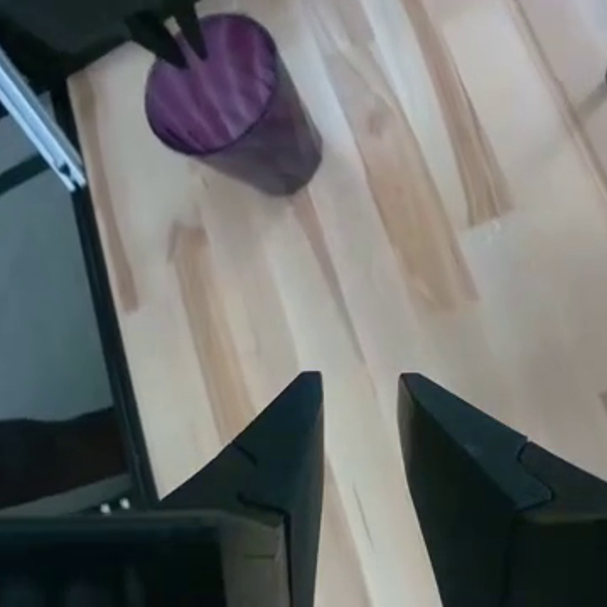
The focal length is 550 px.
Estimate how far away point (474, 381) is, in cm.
35.6
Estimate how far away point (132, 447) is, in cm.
42.9
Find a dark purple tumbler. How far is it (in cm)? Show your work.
Position in the image: (225, 110)
Endpoints: (212, 166), (271, 39)
Size in the image = √((271 − 212)² + (166 − 39)²) = 140 px
Real size ≈ 8.2 cm
Depth = focal length × real size / size in the image = 550 × 8.2 / 140 = 32.2 cm
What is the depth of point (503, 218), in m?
0.37
